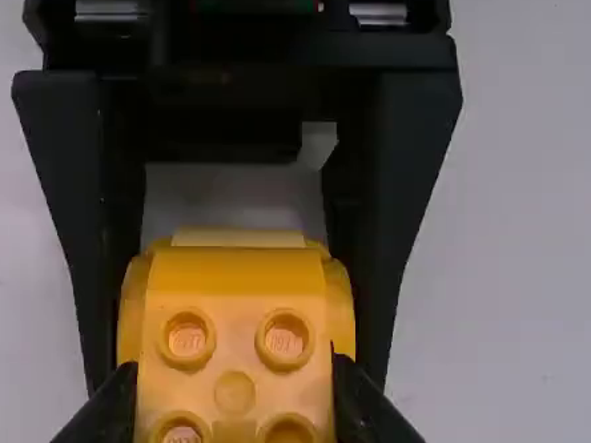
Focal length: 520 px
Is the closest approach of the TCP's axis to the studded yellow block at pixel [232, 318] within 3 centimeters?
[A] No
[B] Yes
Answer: [B]
